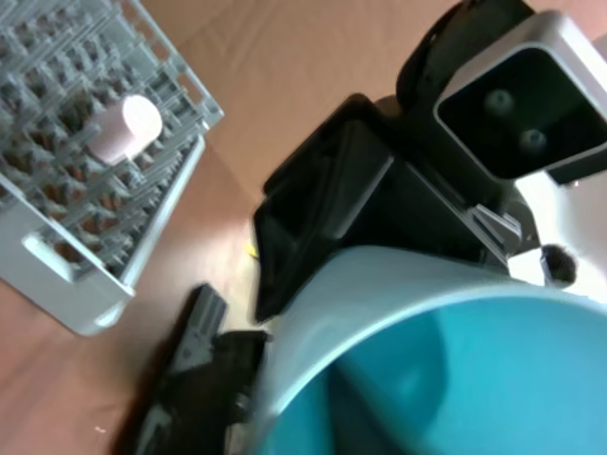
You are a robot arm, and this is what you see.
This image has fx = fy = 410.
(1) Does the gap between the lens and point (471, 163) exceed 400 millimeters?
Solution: No
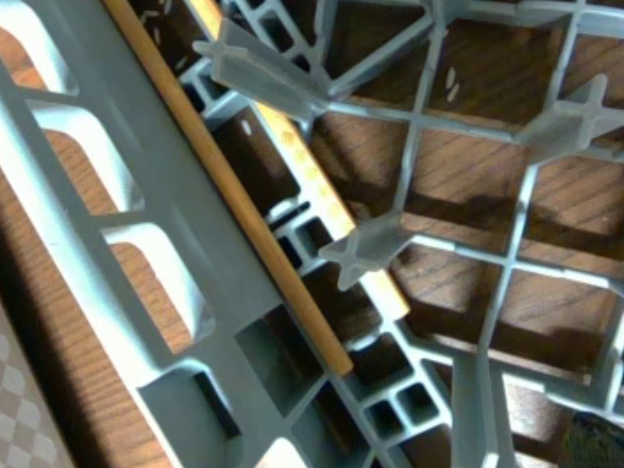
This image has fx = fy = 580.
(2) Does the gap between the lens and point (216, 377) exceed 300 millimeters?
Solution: No
